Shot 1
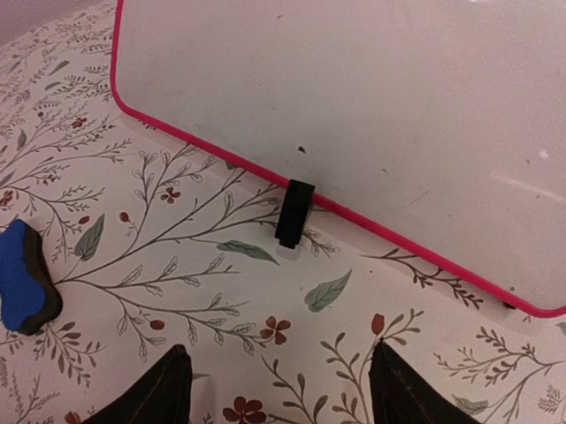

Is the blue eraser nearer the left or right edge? left
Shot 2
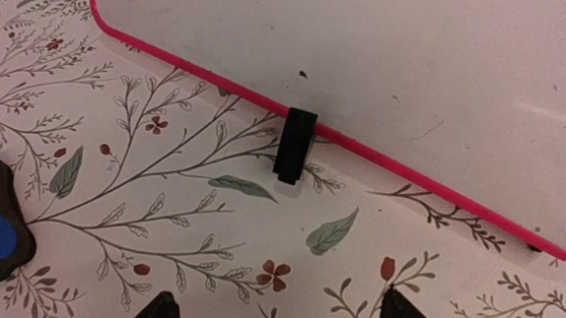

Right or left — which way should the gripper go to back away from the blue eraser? right
